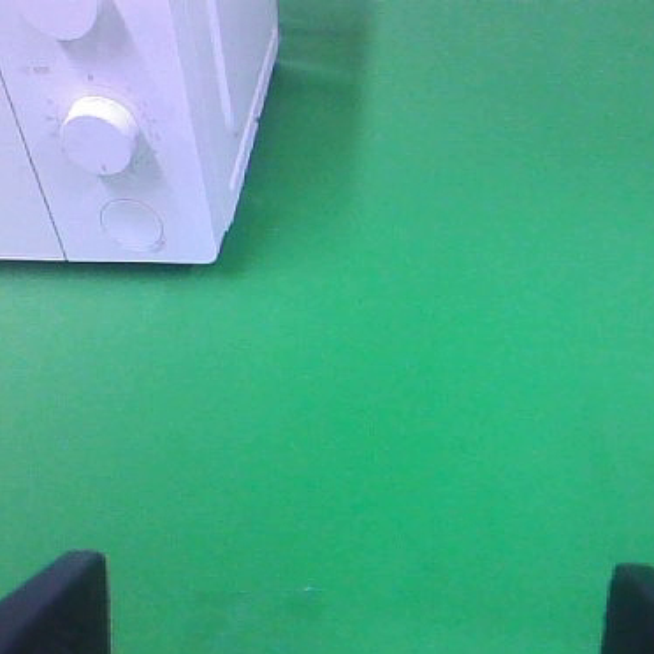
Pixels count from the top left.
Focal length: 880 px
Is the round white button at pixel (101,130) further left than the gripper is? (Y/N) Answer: Y
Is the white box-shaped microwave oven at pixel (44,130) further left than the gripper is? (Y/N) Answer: Y
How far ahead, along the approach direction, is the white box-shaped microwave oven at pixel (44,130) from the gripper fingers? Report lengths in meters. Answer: 0.376 m ahead.
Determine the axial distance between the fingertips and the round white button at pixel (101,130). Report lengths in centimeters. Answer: Estimated 35.7 cm.
